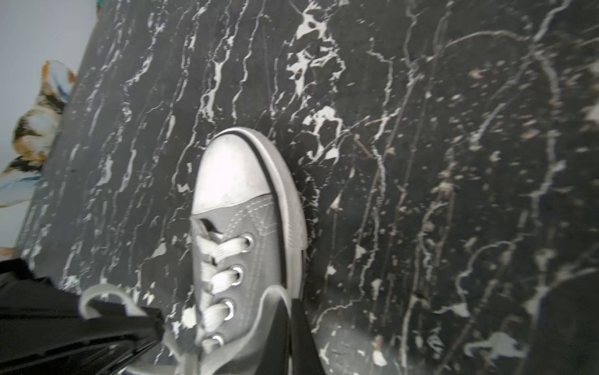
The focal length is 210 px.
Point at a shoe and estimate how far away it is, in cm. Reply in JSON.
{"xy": [248, 222], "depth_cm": 12.0}
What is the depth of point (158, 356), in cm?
7.1
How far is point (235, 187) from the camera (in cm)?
12.9
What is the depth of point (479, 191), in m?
0.113
